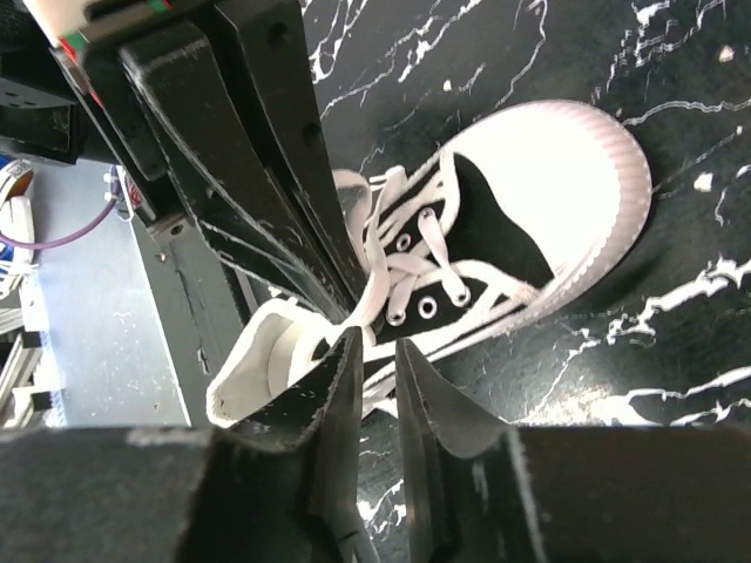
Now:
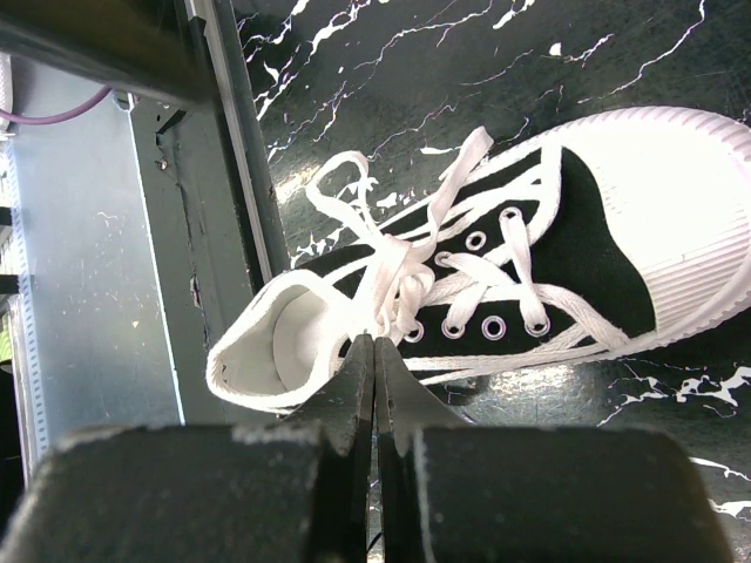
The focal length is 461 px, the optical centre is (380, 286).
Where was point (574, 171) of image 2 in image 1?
[465, 169]
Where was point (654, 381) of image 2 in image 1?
[586, 331]
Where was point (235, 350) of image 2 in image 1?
[230, 385]
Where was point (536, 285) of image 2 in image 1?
[453, 265]
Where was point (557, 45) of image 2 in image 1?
[448, 81]
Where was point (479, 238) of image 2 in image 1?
[405, 239]
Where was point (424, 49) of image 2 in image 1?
[351, 111]
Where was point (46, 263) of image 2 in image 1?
[74, 372]
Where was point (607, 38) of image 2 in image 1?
[482, 67]
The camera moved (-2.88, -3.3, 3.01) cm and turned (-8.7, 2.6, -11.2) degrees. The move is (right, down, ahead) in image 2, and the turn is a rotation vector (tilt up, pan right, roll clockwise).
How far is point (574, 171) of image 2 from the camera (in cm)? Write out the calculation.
In image 1: (465, 169)
Lens distortion: small
Corrected for the turn = (465, 169) rotated by (8.7, -2.6, 11.2) degrees = (476, 111)
Parallax in x = 476 - 574 = -98 px
Pixels from centre = 476 - 380 = 96 px
Depth = (focal length * move right - pixels from centre * move ahead) / parallax = (461 * (-2.88) - 96 * 3.01) / (-98) = (-1327.68 - 288.96) / (-98) = -1616.64 / (-98) = 16.5 cm
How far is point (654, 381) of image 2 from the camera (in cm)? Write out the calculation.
In image 1: (586, 331)
Lens distortion: small
Corrected for the turn = (586, 331) rotated by (8.7, -2.6, 11.2) degrees = (554, 297)
Parallax in x = 554 - 654 = -100 px
Pixels from centre = 554 - 380 = 174 px
Depth = (focal length * move right - pixels from centre * move ahead) / parallax = (461 * (-2.88) - 174 * 3.01) / (-100) = (-1327.68 - 523.74) / (-100) = -1851.42 / (-100) = 18.5 cm
